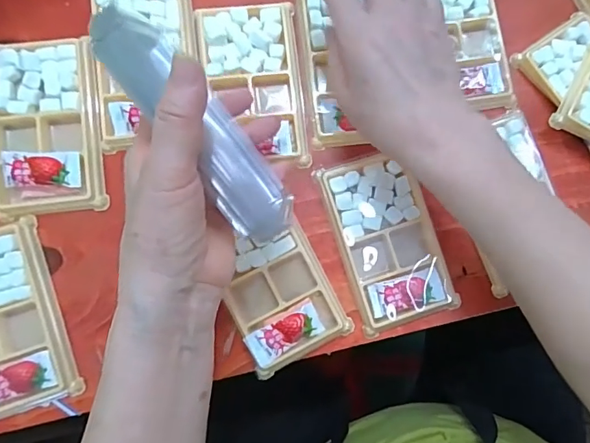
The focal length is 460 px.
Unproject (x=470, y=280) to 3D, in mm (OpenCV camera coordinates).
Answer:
(144, 48, 357)

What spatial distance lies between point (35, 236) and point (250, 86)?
0.652ft

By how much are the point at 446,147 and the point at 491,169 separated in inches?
1.19

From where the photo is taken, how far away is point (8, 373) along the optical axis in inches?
14.40

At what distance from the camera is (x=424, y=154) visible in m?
0.27

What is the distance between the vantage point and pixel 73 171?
1.238 ft

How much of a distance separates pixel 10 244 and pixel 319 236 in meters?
0.23

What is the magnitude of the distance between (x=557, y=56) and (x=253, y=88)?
0.26 m

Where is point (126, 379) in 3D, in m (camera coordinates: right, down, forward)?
(-0.085, 0.082, 0.254)

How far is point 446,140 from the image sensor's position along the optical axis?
26.8 centimetres

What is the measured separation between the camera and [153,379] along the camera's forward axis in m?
0.26

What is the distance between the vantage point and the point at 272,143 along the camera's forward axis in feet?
1.22

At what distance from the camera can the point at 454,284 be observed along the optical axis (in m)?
0.36

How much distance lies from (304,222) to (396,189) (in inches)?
3.11

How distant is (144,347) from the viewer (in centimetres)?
25.5

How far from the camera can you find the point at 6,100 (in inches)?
15.25

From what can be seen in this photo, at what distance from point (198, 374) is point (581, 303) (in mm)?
228

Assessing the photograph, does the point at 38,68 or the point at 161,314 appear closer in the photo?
the point at 161,314

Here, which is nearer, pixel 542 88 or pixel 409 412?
pixel 542 88

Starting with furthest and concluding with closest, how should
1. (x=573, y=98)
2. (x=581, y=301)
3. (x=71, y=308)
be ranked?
(x=71, y=308)
(x=573, y=98)
(x=581, y=301)

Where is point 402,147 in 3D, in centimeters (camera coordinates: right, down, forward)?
(6.8, -4.6, 28.0)

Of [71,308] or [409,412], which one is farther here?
[409,412]

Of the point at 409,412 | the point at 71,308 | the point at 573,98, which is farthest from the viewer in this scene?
the point at 409,412
